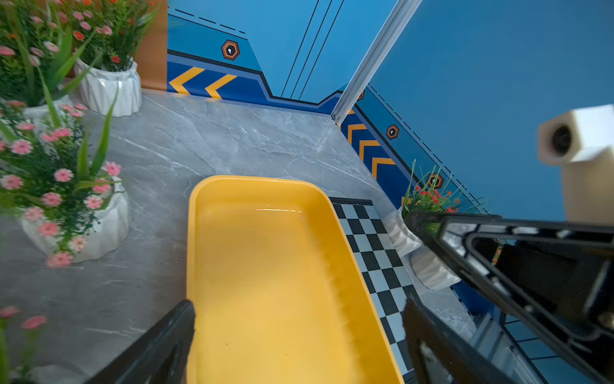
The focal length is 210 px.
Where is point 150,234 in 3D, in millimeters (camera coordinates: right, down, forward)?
(-219, 63, 315)

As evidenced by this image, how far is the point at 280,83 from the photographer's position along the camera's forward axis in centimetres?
67.0

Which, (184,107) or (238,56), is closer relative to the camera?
(184,107)

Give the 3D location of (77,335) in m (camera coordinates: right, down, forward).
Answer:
(-0.236, 0.147, 0.228)

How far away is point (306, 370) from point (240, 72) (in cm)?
63.1

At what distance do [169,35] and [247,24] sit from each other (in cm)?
17.3

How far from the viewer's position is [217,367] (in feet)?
0.86

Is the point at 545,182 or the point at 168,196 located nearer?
the point at 168,196

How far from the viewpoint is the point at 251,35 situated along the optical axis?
0.53 meters

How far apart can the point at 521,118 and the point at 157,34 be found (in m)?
0.81

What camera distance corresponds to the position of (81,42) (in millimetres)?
314

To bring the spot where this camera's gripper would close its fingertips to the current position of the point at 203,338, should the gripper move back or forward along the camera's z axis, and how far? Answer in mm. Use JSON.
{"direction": "forward", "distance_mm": 176}

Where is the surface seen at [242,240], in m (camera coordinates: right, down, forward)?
(-0.099, 0.083, 0.368)

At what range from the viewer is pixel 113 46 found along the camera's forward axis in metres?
0.34

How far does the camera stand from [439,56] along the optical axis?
1.957ft

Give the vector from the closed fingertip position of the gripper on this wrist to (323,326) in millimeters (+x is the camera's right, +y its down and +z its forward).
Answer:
(36, 156, 248)

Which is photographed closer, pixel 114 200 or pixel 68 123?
pixel 68 123

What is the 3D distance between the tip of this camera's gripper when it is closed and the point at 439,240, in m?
0.09

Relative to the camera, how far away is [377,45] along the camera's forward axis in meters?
0.70

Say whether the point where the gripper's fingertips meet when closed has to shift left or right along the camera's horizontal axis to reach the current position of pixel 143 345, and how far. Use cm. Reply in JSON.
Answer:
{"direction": "left", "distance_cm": 4.9}

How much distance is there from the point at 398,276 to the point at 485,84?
1.601ft

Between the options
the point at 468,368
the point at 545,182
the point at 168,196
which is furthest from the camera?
the point at 545,182

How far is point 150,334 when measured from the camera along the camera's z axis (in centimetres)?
7.2

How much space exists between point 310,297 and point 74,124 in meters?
0.37

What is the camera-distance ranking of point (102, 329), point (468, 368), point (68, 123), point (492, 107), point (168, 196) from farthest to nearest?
point (492, 107)
point (168, 196)
point (102, 329)
point (68, 123)
point (468, 368)

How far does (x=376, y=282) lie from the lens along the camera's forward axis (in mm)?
399

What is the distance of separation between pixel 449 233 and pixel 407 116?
0.65 meters
